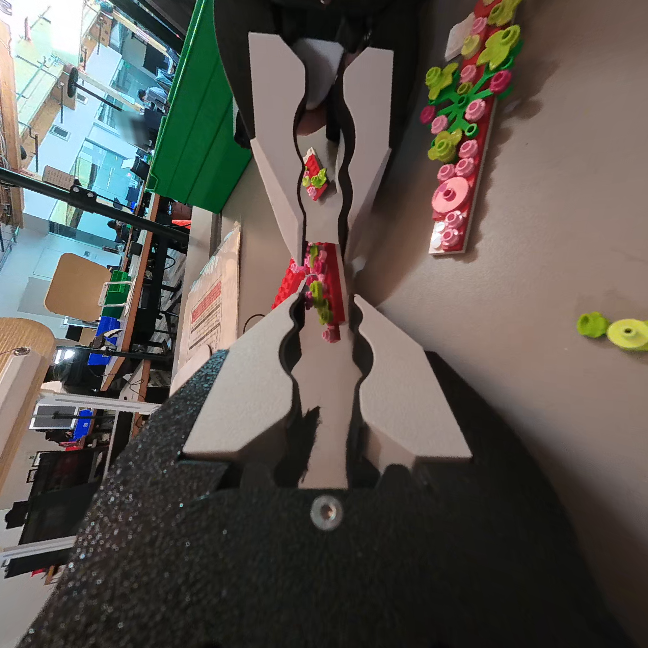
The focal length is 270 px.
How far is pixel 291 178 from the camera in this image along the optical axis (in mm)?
135

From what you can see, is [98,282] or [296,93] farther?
[98,282]

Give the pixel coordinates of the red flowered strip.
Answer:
(324,280)

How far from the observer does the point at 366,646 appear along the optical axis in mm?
37

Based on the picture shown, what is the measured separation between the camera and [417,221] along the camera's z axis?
144 millimetres

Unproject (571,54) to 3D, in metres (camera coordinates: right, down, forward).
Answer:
(0.095, -0.104, 0.105)

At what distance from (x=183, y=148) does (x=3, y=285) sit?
7251 millimetres

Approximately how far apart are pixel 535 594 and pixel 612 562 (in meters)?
0.059

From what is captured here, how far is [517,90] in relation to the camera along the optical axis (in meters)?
0.118

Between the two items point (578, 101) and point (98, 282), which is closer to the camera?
point (578, 101)

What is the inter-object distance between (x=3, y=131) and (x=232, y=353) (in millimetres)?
8110

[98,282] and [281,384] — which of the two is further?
[98,282]

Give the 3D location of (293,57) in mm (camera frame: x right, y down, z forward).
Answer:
(-14, -120, 123)

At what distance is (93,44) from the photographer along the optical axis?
4681 millimetres

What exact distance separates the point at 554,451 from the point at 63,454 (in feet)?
11.382

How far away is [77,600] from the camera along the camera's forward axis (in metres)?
0.043

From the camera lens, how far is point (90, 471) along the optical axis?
2.405 metres

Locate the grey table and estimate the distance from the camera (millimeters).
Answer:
(526, 245), 103 millimeters

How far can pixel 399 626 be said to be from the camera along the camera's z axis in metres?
0.038
